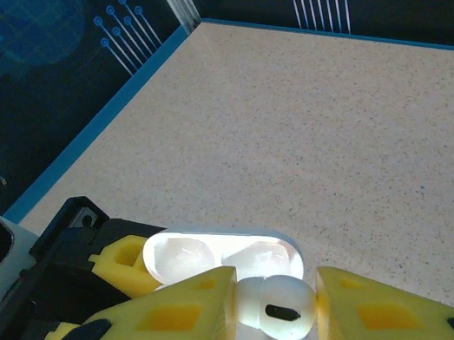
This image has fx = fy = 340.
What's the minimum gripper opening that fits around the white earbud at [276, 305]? 1.9cm
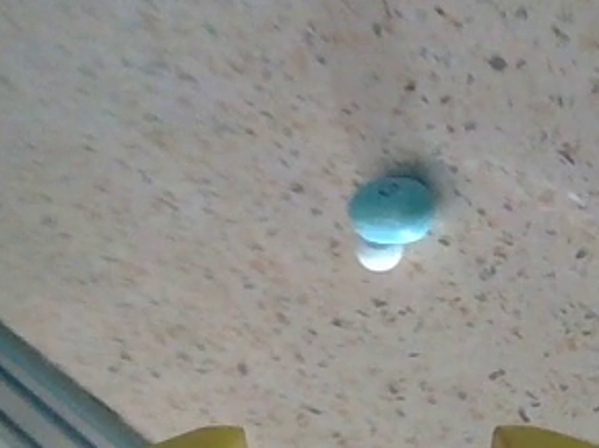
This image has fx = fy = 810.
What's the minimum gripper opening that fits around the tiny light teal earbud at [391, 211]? 2.0cm
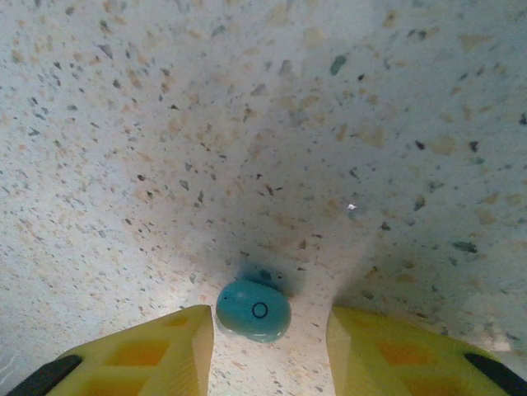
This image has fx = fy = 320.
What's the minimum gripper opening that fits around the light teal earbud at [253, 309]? 1.4cm
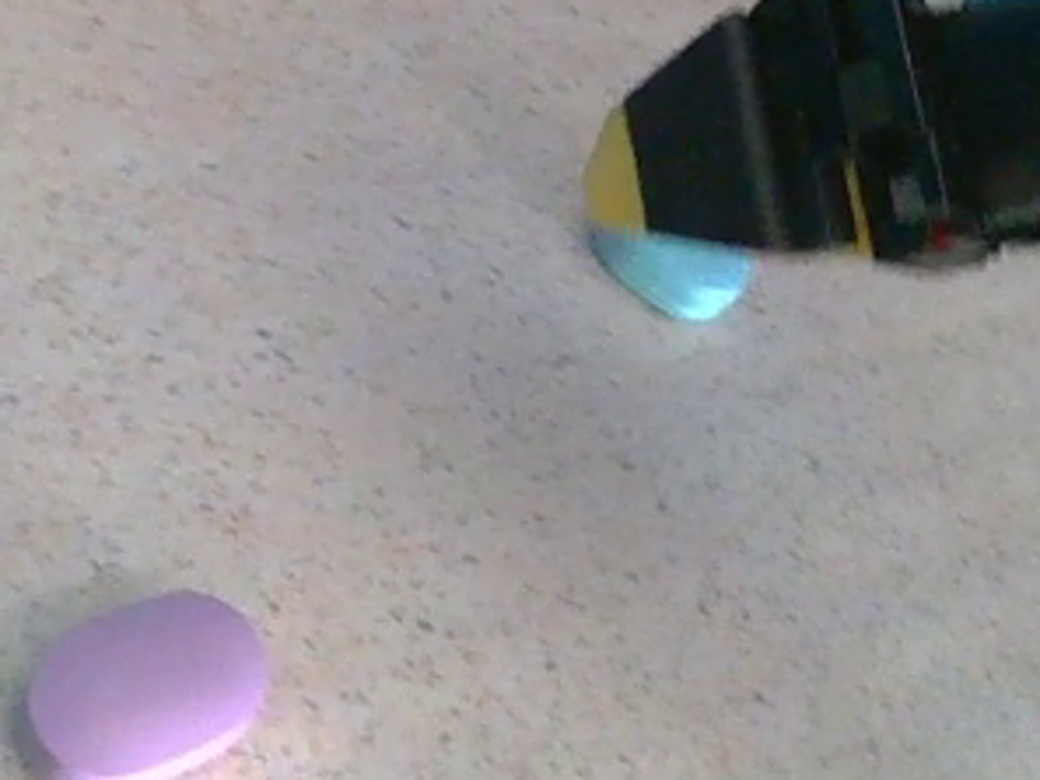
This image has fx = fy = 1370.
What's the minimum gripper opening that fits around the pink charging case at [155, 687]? 4.2cm
